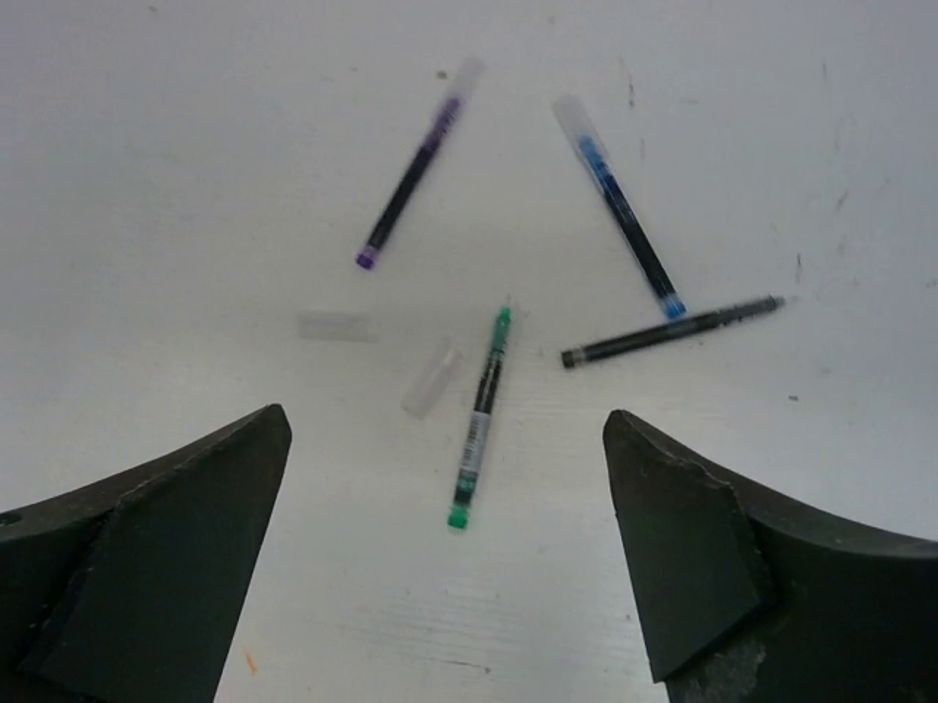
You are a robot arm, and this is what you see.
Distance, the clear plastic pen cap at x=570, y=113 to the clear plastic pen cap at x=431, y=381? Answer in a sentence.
The distance separating the clear plastic pen cap at x=570, y=113 and the clear plastic pen cap at x=431, y=381 is roughly 17.3 cm.

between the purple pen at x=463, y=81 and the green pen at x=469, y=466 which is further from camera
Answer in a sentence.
Of the purple pen at x=463, y=81 and the green pen at x=469, y=466, the one with the larger depth is the purple pen.

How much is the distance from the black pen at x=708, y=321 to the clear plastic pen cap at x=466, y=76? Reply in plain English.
Straight-line distance, the black pen at x=708, y=321 to the clear plastic pen cap at x=466, y=76: 20.0 cm.

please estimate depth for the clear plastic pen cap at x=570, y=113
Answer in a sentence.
The estimated depth of the clear plastic pen cap at x=570, y=113 from the camera is 32.8 cm.

